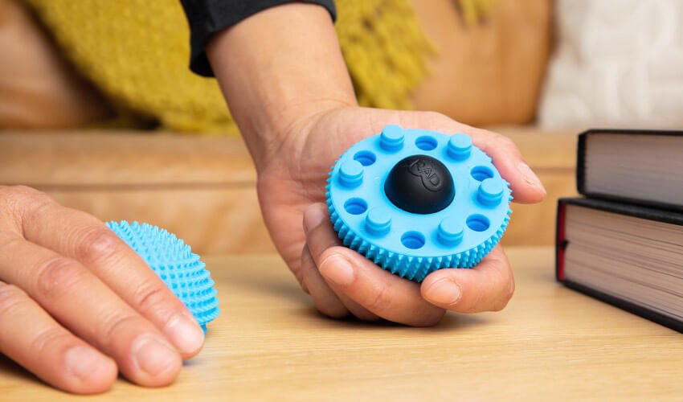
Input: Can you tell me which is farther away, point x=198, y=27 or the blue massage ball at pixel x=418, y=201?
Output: point x=198, y=27
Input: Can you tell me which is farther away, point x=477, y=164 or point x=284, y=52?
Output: point x=284, y=52
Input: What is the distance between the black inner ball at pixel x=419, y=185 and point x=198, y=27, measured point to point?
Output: 0.210 m
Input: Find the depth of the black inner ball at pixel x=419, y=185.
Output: 0.376 m
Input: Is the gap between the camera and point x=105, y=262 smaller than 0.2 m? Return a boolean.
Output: false
